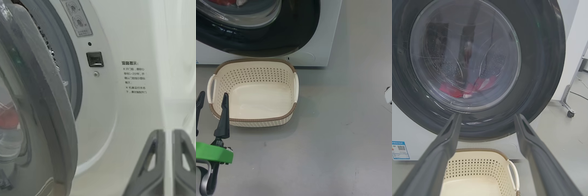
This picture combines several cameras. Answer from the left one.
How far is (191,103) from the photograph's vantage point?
1.629ft

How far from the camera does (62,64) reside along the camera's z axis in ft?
1.24

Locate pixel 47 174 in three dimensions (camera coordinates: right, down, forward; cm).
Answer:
(-5.5, 8.7, 30.8)

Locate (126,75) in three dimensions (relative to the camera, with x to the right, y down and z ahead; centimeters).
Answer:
(3.5, -2.8, 32.2)

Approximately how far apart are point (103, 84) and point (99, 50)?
48mm

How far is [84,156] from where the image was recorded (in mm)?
450

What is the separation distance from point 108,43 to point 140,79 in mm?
56

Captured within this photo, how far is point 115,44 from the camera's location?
30.8 cm

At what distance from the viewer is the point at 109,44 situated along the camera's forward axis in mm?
312

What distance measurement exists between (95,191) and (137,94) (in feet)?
0.74

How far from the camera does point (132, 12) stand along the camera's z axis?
282 millimetres

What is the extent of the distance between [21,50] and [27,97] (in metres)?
0.04

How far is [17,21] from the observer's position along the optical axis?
0.23 metres

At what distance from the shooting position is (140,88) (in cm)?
32.3

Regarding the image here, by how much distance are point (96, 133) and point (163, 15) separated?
0.677 feet

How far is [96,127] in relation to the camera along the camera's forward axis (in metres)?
0.41

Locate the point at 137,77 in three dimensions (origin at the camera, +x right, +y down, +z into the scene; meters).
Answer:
(0.047, -0.025, 0.318)
